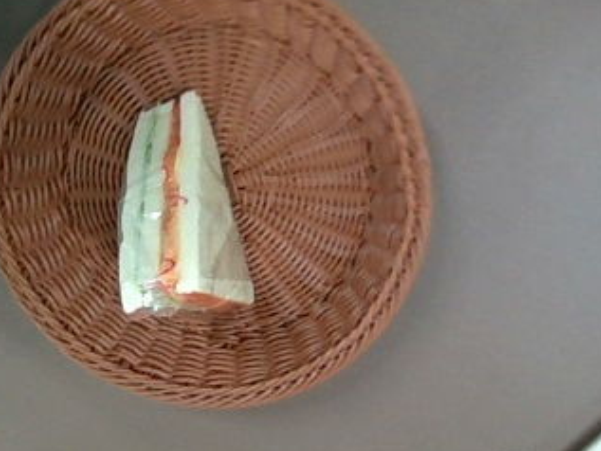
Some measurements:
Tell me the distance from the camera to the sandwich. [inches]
around 17.6 in
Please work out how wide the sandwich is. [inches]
around 2.9 in
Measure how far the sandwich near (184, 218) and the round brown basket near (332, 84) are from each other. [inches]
around 5.6 in
